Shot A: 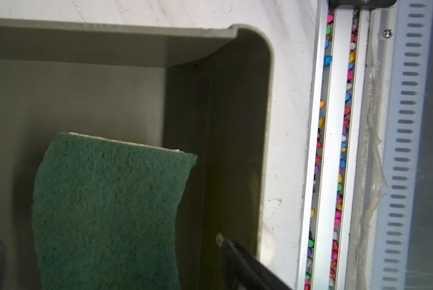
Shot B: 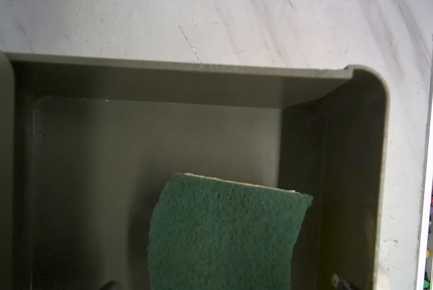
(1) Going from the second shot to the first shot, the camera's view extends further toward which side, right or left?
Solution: right
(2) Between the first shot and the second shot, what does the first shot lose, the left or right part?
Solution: left
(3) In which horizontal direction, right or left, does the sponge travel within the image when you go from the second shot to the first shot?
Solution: left
